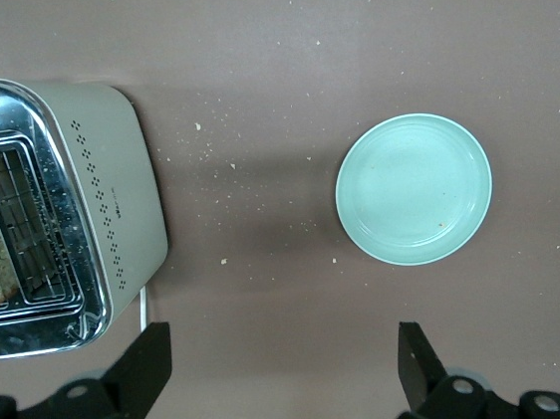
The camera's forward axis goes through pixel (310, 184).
Output the position of the toaster relative to the camera: x, y, z in millimetres, axes x right, y forward, z up.
[-198, 328, -48]
